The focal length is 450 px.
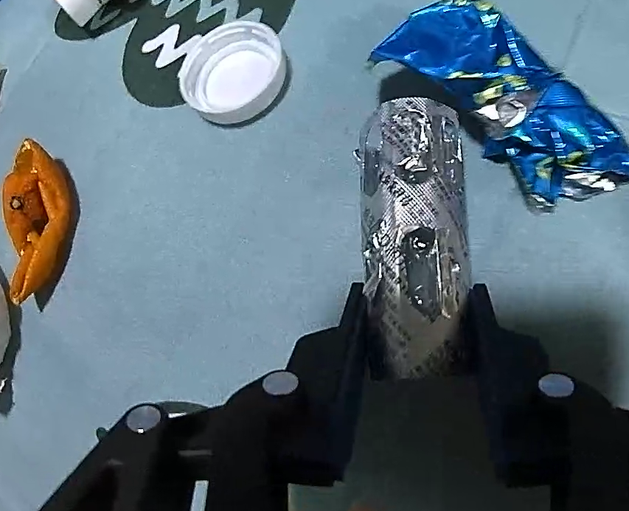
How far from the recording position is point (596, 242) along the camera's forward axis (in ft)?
0.410

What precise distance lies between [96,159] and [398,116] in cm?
12.9

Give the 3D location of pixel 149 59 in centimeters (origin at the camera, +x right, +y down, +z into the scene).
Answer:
(-7.7, -8.2, 17.9)

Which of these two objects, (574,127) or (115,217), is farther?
(115,217)

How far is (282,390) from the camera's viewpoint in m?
0.084

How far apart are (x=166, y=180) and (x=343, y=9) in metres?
0.097

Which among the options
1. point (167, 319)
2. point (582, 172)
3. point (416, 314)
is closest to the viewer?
point (416, 314)

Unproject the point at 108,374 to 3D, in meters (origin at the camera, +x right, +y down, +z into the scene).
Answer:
(-0.078, 0.045, 0.152)

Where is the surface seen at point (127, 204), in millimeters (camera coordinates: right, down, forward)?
(-73, -17, 164)

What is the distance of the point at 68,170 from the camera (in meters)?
0.175

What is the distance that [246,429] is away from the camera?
0.245 ft

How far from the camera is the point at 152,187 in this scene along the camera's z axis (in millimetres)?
163

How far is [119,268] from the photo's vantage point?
0.523 ft

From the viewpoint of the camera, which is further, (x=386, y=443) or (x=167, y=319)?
(x=167, y=319)

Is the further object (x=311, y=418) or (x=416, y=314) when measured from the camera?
(x=416, y=314)

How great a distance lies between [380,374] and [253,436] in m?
0.044

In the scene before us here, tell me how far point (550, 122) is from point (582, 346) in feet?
0.231

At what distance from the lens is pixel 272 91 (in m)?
0.155

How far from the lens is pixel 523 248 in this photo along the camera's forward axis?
0.427ft

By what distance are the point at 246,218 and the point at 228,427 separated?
0.088 m

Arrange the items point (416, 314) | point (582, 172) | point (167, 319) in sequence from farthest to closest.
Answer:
1. point (167, 319)
2. point (582, 172)
3. point (416, 314)

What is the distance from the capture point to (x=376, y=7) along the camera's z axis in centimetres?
16.1

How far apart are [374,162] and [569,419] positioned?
80mm
